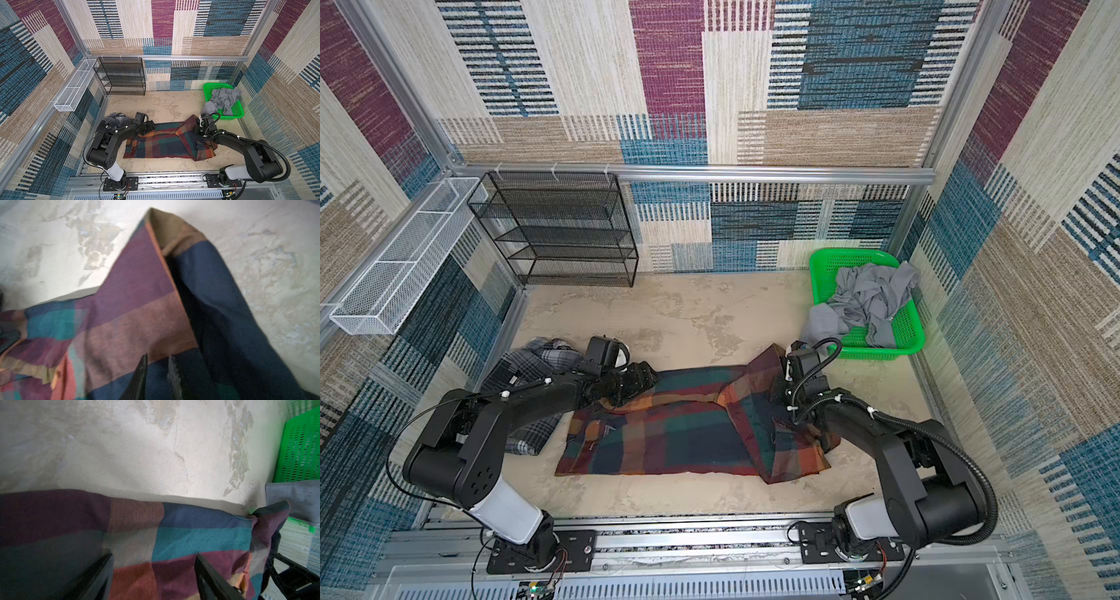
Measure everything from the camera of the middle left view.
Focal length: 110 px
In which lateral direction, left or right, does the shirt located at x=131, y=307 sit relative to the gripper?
Left
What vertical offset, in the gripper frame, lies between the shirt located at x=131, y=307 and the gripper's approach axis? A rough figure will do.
Up: 40mm
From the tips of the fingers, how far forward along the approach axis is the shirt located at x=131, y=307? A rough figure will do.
19mm
